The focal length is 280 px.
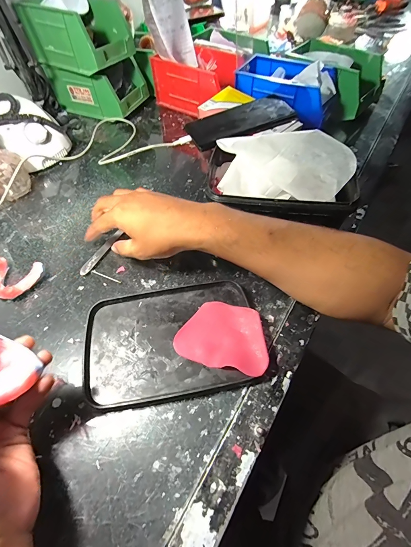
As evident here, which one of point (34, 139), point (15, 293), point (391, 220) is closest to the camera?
point (15, 293)

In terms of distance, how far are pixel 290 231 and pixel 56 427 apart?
297mm

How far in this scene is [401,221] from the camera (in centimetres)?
134.0

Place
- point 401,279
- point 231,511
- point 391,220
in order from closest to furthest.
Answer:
point 231,511
point 401,279
point 391,220

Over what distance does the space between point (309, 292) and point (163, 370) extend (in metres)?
0.17

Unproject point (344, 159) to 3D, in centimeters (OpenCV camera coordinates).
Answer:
(17.4, -14.2, 35.3)

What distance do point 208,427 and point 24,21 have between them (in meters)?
0.70

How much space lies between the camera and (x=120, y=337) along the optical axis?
0.31 metres

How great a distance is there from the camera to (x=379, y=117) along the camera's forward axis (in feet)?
1.80

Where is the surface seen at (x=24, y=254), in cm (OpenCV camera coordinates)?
(-24.6, -2.5, 38.5)

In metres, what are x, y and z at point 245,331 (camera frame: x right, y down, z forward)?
(0.042, 0.062, 0.300)

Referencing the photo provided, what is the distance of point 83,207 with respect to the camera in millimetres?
437

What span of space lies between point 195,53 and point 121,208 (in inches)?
18.44

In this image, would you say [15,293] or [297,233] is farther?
[15,293]

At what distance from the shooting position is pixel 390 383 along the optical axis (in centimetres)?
98.3

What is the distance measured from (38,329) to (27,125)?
13.31 inches

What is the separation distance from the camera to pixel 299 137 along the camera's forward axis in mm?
376

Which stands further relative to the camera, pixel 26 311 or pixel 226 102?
pixel 226 102

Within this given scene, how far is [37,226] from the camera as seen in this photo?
0.41 metres

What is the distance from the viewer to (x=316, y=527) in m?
0.30

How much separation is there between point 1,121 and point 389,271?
22.27 inches

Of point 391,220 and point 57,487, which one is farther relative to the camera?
point 391,220

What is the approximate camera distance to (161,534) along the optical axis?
221 millimetres
